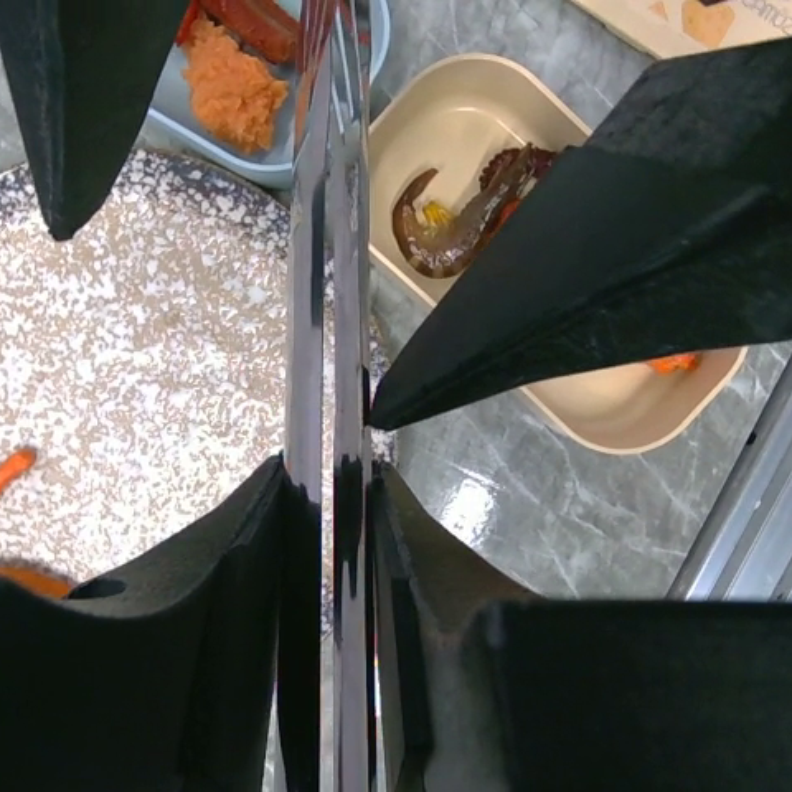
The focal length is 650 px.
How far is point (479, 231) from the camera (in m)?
0.300
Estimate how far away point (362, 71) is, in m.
0.130
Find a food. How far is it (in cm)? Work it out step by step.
Location: (238, 98)
Endpoints: (187, 54), (272, 129)
Size in the image = √((272 − 187)² + (129 − 54)²) = 113 px
Physical size ≈ 5.0 cm
Distance from the camera = focal length × physical size ÷ size in the image = 650 × 5.0 ÷ 113 = 28.8 cm
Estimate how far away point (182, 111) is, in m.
0.289
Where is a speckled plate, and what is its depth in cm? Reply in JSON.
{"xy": [117, 350], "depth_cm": 31.6}
